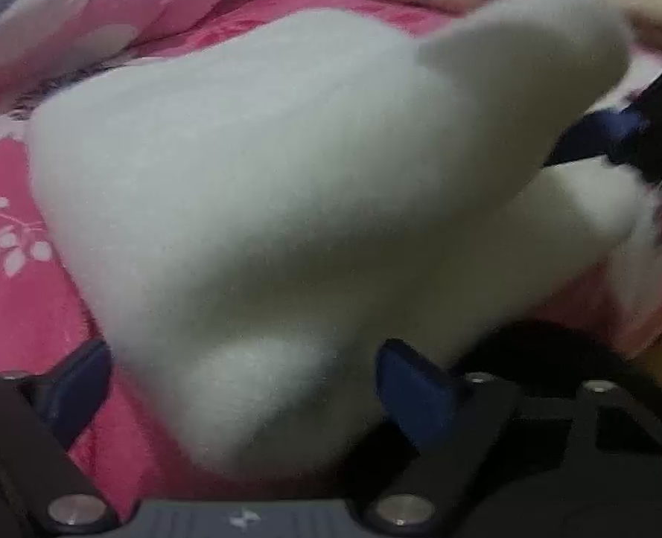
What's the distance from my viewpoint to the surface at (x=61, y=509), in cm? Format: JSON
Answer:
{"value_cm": 6.0}
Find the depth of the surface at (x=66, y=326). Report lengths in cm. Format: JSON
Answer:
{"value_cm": 21.5}
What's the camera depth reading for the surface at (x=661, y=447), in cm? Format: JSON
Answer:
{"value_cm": 7.5}
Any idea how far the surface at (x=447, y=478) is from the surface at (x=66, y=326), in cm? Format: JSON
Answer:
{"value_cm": 19.0}
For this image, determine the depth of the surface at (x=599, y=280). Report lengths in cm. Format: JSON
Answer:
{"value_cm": 29.2}
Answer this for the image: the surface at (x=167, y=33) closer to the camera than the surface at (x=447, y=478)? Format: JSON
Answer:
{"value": false}
